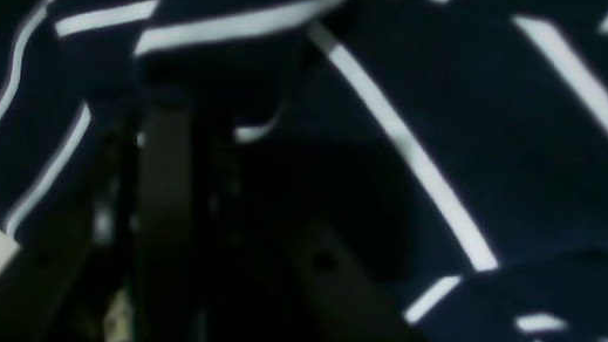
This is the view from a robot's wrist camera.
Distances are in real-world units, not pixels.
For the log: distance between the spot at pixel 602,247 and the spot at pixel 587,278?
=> 8 millimeters.
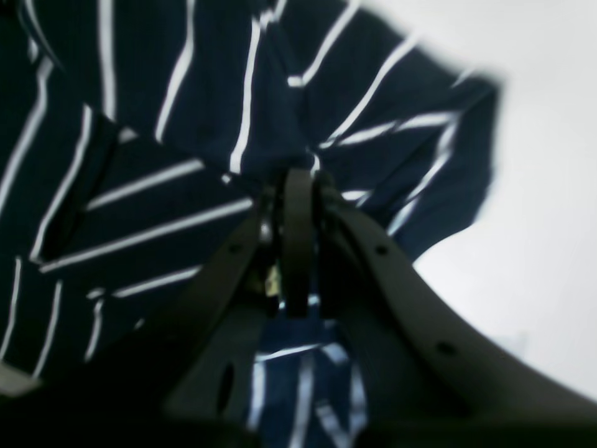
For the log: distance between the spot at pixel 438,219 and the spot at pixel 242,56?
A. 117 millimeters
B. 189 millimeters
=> A
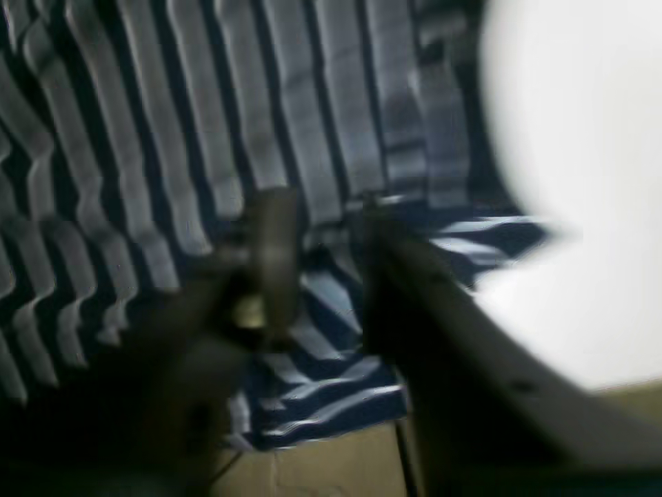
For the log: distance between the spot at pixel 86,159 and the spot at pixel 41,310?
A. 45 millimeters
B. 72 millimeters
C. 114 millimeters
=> C
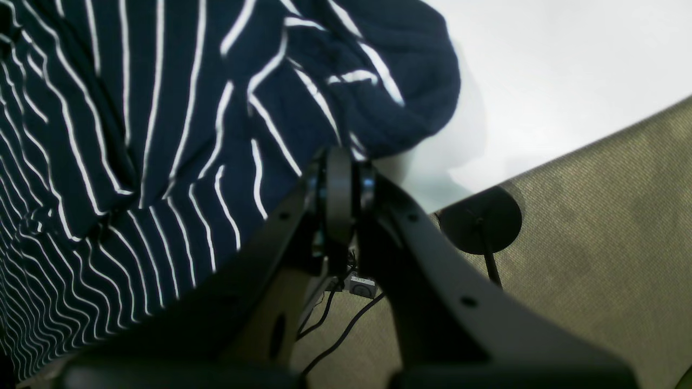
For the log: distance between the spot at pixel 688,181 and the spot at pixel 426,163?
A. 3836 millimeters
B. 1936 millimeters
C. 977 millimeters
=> C
